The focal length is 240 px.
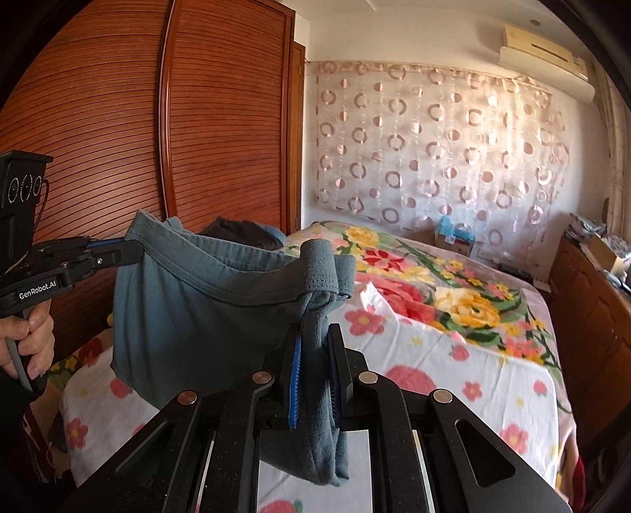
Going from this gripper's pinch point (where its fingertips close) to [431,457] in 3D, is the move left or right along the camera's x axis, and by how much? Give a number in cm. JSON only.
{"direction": "right", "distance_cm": 3.4}

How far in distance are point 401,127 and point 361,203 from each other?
0.749 metres

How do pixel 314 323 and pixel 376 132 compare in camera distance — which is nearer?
pixel 314 323

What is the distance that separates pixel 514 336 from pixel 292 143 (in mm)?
1393

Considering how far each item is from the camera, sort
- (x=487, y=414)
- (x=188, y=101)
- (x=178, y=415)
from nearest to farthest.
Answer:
(x=178, y=415)
(x=487, y=414)
(x=188, y=101)

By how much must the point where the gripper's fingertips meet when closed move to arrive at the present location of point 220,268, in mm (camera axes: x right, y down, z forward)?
(-59, -41, 25)

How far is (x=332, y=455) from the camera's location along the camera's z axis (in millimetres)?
104

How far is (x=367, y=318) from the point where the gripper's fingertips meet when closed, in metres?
0.250

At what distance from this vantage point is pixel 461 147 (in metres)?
1.456

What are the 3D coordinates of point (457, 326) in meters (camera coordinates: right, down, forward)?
(0.518, 0.179, 0.776)

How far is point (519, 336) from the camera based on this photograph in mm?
725

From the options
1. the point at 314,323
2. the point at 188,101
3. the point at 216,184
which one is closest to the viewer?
the point at 314,323

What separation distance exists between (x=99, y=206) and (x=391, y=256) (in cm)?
124.4

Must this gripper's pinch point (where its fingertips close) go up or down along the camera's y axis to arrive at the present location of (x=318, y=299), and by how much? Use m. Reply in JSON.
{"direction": "up", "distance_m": 0.025}

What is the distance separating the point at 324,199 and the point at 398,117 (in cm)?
100.5

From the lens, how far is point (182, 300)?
15.5cm

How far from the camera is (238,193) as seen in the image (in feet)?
3.446

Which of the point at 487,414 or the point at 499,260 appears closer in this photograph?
the point at 487,414

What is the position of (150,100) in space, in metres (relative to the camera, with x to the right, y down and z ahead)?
(-0.521, -0.570, 0.543)

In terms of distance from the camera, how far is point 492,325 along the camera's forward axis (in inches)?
30.91

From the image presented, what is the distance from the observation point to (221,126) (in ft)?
2.728

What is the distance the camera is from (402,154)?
5.635ft

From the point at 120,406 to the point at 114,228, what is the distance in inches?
23.82

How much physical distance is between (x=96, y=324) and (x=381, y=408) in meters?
0.882

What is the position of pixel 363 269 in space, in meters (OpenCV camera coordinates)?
(0.222, -0.027, 1.067)

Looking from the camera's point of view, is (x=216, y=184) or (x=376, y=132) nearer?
(x=216, y=184)

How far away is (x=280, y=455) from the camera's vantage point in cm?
10.4
